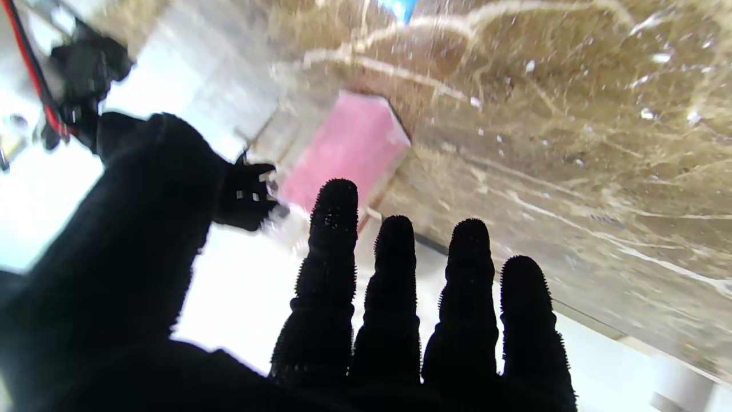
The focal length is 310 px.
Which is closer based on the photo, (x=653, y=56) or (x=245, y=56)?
(x=653, y=56)

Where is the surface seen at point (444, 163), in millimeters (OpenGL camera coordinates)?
(64, 40, -267)

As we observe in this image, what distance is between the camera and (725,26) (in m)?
0.09

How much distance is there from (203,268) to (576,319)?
95.6 centimetres

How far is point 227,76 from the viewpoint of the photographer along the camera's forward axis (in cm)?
38.7

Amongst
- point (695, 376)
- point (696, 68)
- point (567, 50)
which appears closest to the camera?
point (696, 68)

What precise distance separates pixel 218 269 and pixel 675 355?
97.6 cm

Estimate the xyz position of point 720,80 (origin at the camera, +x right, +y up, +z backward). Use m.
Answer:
(0.118, 0.044, -0.102)

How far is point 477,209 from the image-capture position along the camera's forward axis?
0.31 m

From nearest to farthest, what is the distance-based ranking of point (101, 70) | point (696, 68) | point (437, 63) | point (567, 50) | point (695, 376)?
point (696, 68), point (567, 50), point (437, 63), point (101, 70), point (695, 376)

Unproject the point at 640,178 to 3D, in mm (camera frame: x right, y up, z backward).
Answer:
(139, 17, -159)

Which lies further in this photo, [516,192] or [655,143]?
[516,192]

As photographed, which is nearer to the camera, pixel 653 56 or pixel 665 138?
pixel 653 56

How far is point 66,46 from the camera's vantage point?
0.809ft

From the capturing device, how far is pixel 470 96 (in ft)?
0.59

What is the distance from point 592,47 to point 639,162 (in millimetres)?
69

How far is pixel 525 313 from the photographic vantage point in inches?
4.39

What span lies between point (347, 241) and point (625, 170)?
0.15 m

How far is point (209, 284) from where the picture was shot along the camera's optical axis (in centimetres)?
90.6

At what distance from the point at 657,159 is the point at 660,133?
1.7cm

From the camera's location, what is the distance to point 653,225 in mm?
182

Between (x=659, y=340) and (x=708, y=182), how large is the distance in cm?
27.8

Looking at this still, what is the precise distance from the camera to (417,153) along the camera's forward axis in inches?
10.94
